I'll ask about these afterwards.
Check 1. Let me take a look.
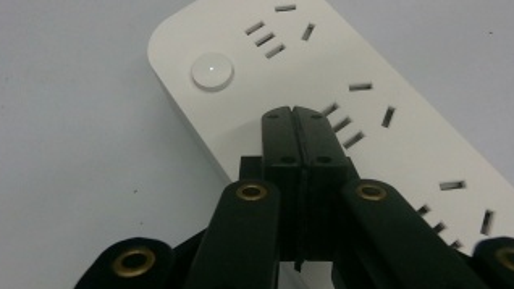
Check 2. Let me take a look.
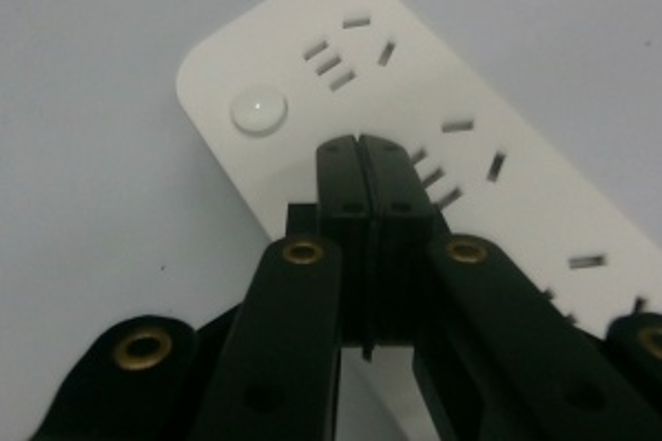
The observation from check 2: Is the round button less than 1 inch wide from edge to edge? Yes.
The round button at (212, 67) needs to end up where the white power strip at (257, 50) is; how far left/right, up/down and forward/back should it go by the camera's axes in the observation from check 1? 0.6 inches to the right, 0.3 inches up, 0.1 inches forward.
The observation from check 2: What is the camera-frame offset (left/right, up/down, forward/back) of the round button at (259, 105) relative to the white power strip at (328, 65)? 0.7 inches to the left, 0.5 inches down, 0.2 inches back.
